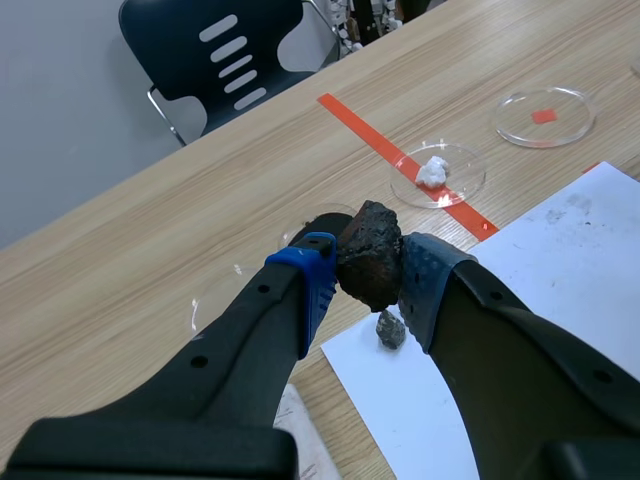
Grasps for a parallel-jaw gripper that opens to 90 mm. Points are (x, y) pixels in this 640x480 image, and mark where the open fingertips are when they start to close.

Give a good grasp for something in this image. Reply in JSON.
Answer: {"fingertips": [[415, 168], [457, 183]]}

